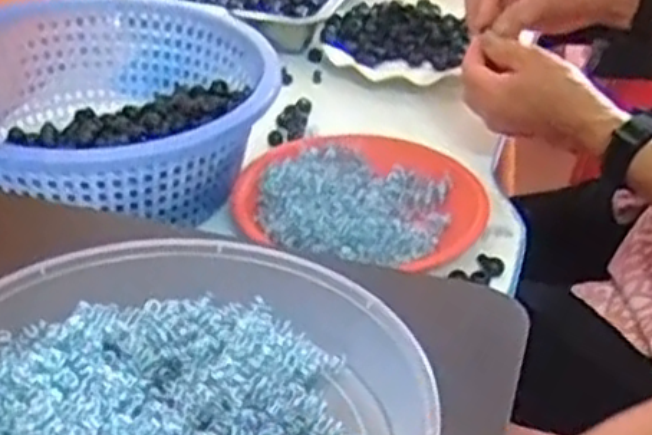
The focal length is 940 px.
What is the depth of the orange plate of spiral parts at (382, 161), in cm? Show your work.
Endpoints: (237, 176), (488, 222)
Real size ≈ 20.3 cm
Apparent size = √((488 − 237)² + (222 − 176)²) = 255 px
Distance from the camera = focal length × real size / apparent size = 940 × 20.3 / 255 = 74.8 cm
